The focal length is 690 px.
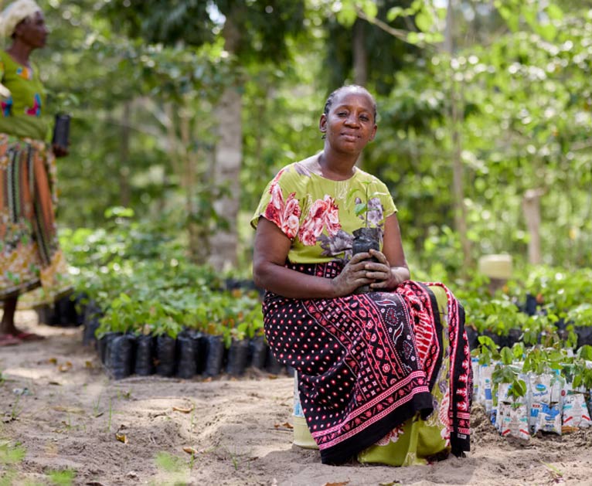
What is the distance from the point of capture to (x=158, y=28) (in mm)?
8195

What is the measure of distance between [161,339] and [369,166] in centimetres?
690

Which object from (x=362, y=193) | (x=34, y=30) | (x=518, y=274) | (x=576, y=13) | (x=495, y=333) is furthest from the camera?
(x=576, y=13)

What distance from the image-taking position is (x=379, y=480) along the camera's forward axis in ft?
7.81

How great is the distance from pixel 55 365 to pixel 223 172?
11.7 ft

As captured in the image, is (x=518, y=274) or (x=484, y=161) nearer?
(x=518, y=274)

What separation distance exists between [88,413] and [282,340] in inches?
47.4

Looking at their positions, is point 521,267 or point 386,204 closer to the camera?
point 386,204

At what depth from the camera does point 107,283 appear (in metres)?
5.56

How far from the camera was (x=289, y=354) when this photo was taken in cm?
280

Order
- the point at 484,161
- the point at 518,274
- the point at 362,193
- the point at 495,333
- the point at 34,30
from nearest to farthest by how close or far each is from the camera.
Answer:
the point at 362,193 → the point at 495,333 → the point at 34,30 → the point at 518,274 → the point at 484,161

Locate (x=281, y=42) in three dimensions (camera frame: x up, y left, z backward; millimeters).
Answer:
(2586, 185, -8906)

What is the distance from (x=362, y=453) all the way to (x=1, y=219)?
361 centimetres

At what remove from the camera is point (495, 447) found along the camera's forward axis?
9.36ft

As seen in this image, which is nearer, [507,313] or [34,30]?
[507,313]

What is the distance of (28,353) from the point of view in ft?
16.2

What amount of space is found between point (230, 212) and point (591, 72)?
13.1 feet

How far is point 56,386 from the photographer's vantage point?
3975 millimetres

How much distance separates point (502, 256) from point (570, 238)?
4132 millimetres

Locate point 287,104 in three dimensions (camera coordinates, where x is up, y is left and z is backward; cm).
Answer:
(248, 15, -1237)

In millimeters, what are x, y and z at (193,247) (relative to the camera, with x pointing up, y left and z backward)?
(-56, 1241, -8352)

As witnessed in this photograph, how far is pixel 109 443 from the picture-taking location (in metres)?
2.87

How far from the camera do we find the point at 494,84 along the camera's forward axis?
23.5 feet
